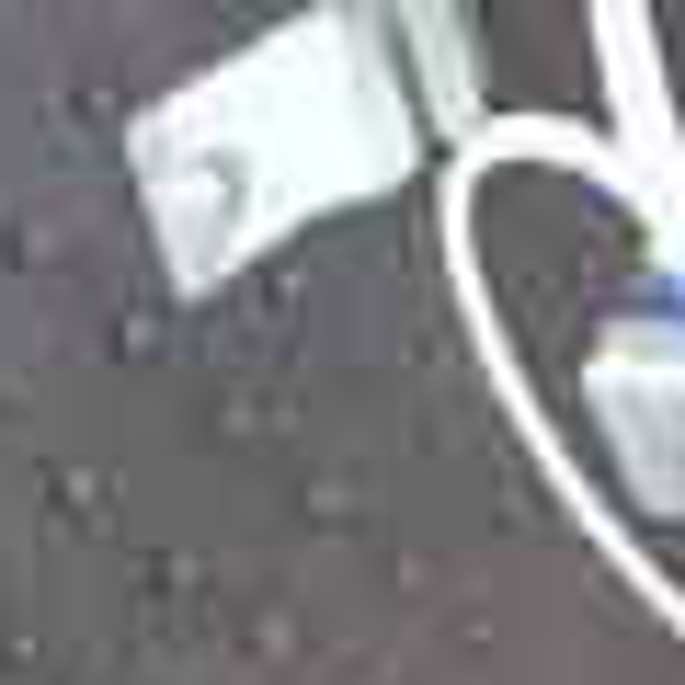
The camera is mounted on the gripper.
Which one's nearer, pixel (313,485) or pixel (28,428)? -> Closer: pixel (28,428)
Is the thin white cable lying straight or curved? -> Curved into a loop
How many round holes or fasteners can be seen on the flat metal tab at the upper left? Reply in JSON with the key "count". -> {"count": 1}
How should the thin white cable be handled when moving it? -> Gently, without kinking or yanking it
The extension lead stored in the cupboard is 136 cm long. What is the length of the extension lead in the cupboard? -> 136 cm
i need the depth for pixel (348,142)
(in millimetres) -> Maybe 234 mm.
